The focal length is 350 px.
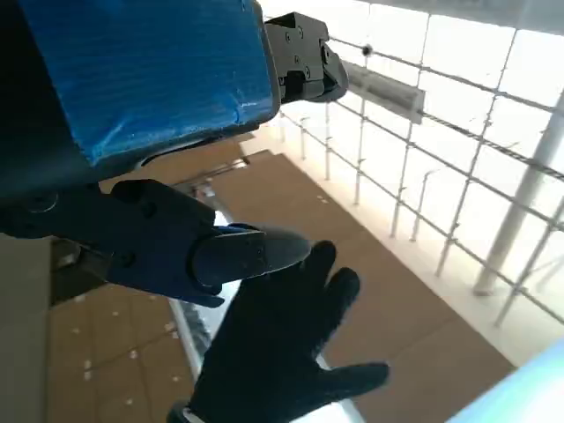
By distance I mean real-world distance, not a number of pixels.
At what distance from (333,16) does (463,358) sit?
3322 millimetres

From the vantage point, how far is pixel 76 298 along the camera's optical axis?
255.6cm

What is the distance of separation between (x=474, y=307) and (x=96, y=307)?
2768 millimetres

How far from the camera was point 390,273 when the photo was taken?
2732 mm

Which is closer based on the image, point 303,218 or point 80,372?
point 80,372

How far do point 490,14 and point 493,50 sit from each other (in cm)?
22.1

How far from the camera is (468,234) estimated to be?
2.846 metres

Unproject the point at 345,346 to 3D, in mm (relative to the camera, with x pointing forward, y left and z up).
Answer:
(2285, -425, -883)

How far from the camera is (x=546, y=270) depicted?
2383 millimetres

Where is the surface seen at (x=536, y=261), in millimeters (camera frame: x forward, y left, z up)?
(2428, -1813, -338)

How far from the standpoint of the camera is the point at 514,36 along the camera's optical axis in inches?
84.11

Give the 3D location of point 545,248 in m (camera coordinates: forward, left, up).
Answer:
(2.363, -1.825, -0.244)

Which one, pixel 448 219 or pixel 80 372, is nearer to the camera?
pixel 80 372

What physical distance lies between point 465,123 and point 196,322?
2489 millimetres

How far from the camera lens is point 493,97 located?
2.370 meters

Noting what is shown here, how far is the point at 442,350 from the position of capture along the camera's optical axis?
87.95 inches

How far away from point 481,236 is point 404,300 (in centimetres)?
84.7

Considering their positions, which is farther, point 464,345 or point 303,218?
point 303,218

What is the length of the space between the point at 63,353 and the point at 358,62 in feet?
11.502

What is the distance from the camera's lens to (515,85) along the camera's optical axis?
7.343ft

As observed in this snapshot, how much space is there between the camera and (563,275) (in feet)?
7.573
